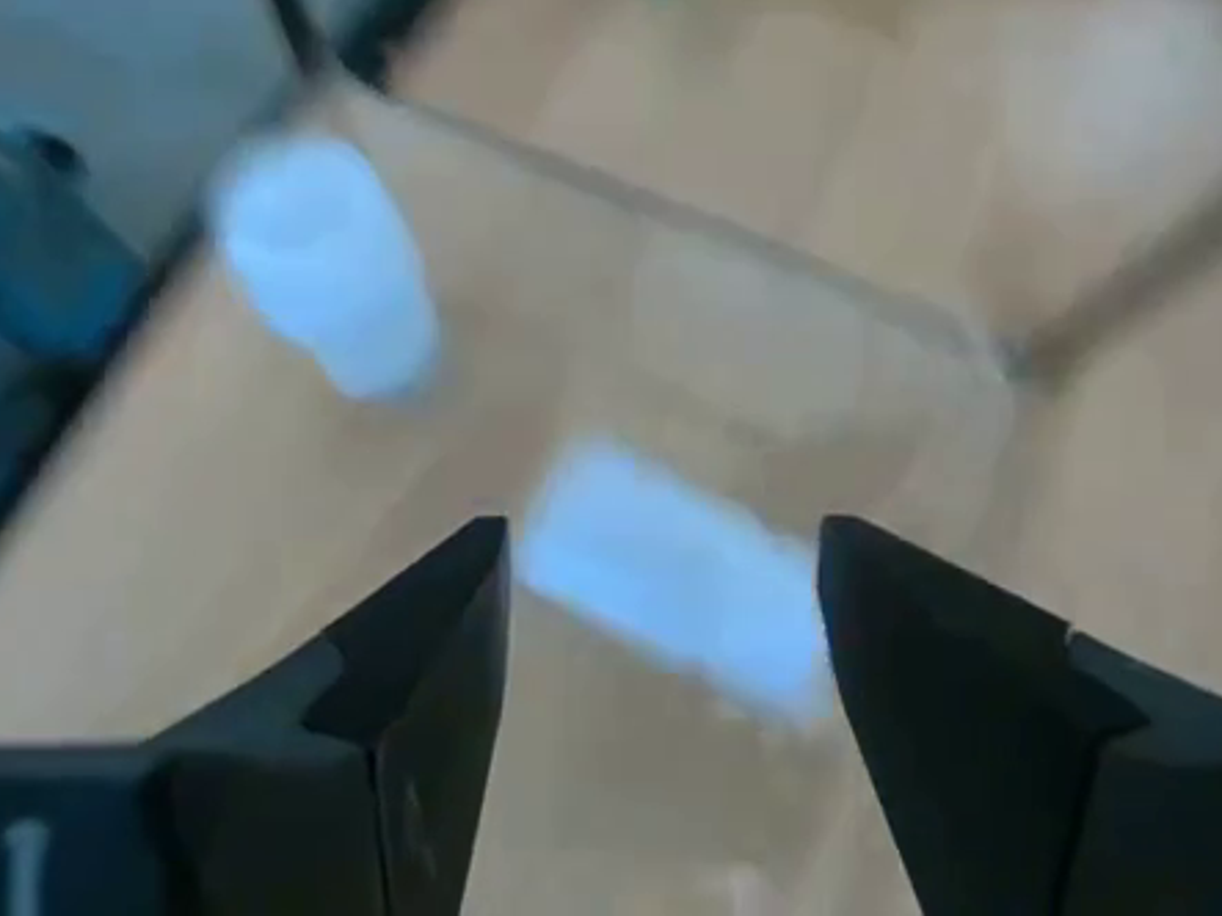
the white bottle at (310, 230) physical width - 32 millimetres
